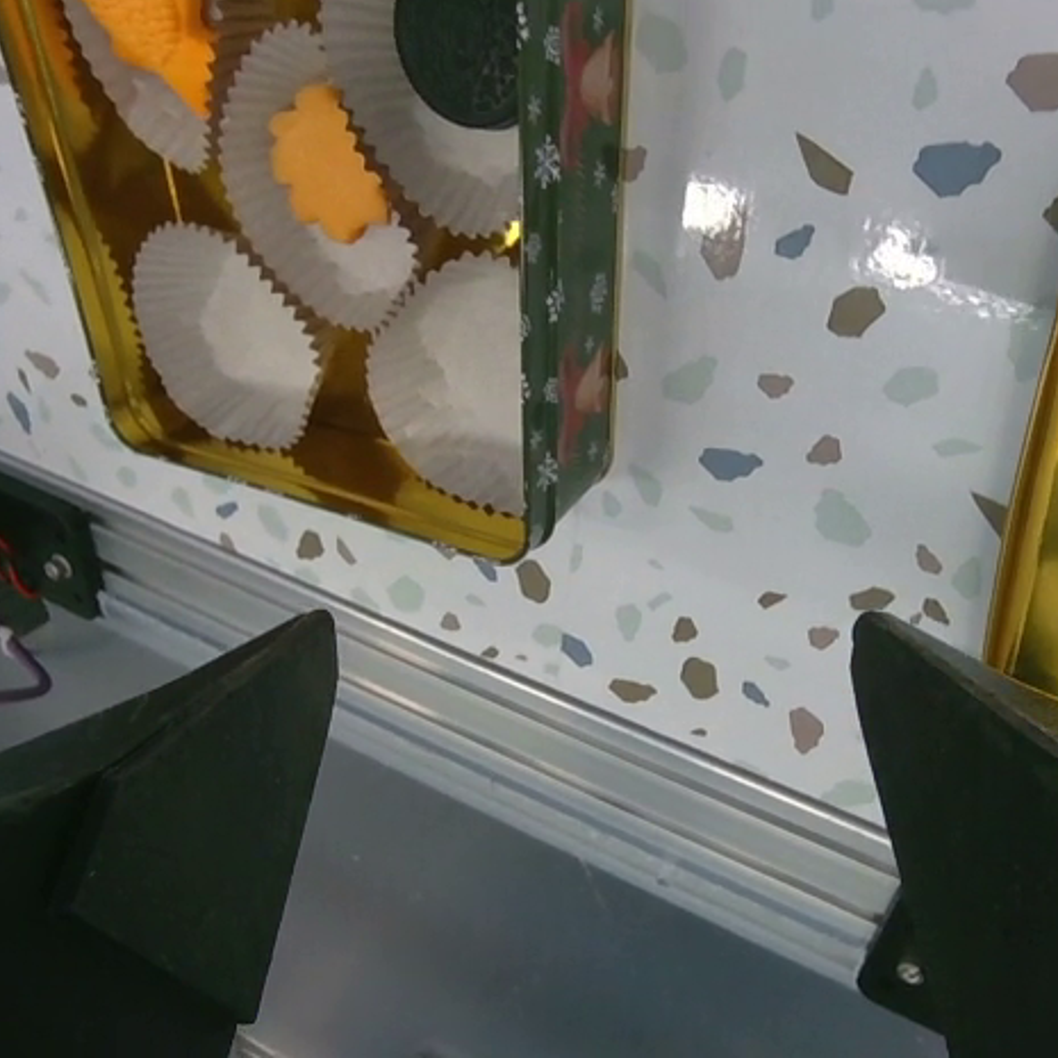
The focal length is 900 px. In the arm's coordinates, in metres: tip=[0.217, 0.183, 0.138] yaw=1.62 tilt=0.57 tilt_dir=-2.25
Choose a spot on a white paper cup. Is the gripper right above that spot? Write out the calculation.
White paper cup: at (235, 358)
Going straight down, the gripper lands at: (797, 384)
Error right in the picture ≈ -0.193 m
Error up in the picture ≈ -0.014 m (as if seen from straight overhead; perspective puts the point's pixel above the landing spot)
Picture right, in the arm's axes = (cos(yaw), sin(yaw)) = (cos(1.62), sin(1.62)) = (-0.049, 0.999)
Picture up, in the arm's axes = (-sin(yaw), cos(yaw)) = (-0.999, -0.049)
Move = error right × picture right + error up × picture up = -0.193 × (-0.049, 0.999) + (-0.014) × (-0.999, -0.049) = (0.023, -0.192) m
Target = tip + move = (0.217, 0.183) + (0.023, -0.192) = (0.240, -0.009) m
Distance to move = √(0.023² + (-0.192)²) = 0.193 m
Lined up (within 0.02 m)? 0.193 ≥ 0.02, so no
